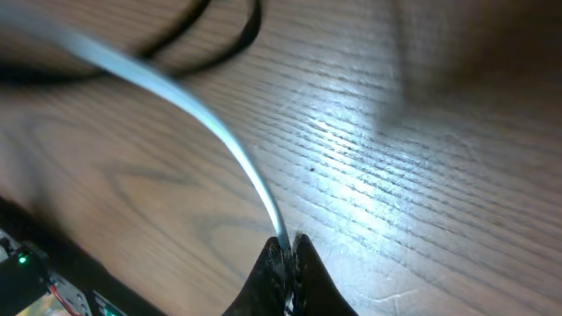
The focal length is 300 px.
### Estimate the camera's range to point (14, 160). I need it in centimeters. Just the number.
33.0

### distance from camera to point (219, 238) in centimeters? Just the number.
20.2

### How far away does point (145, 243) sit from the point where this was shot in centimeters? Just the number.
26.0

